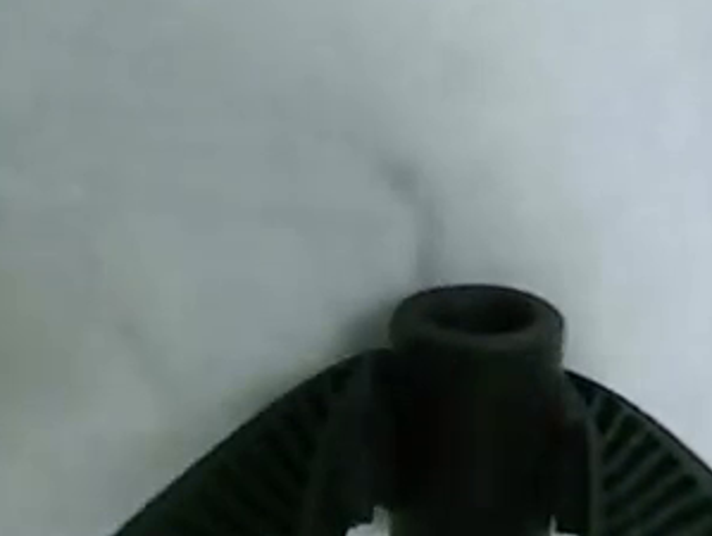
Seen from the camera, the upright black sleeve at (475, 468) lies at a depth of 0.122 m.
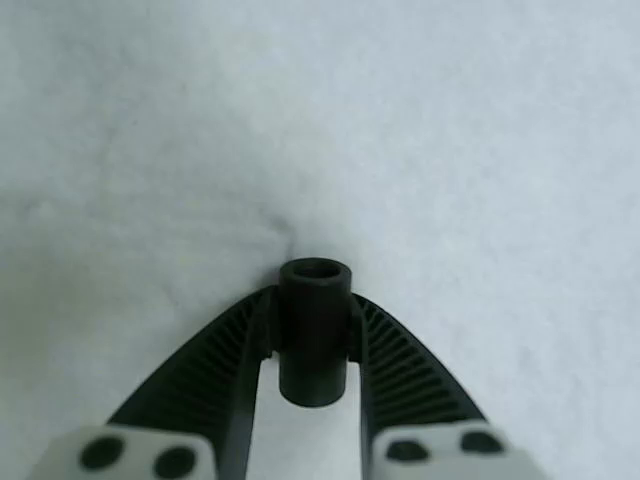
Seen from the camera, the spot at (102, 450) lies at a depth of 0.074 m.
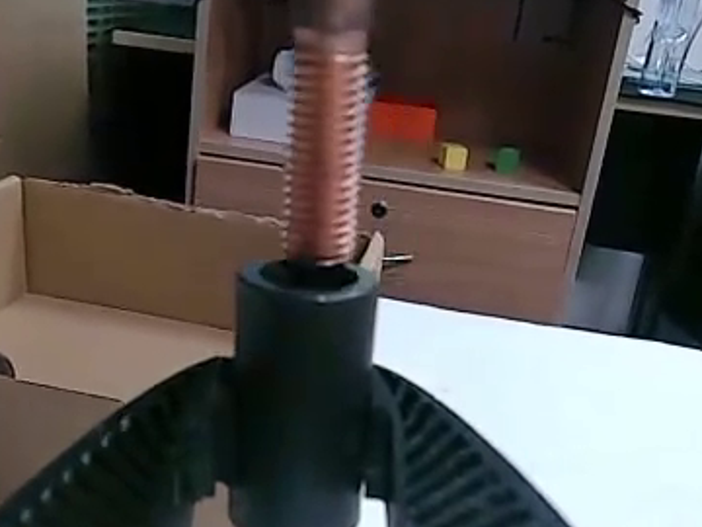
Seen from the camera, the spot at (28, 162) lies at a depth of 1.357 m.
